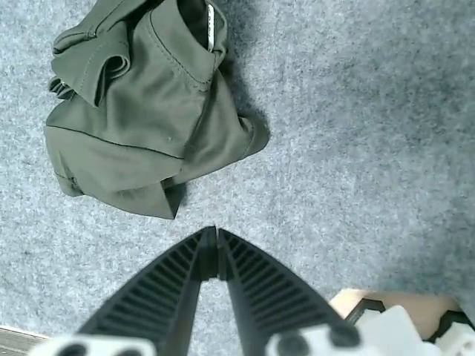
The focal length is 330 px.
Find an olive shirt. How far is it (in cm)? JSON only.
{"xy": [142, 119], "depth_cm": 20.7}
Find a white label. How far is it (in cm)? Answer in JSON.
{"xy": [211, 25], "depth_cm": 19.9}
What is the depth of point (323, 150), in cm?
23.2
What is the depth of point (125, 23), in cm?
20.2
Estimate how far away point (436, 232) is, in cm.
22.3
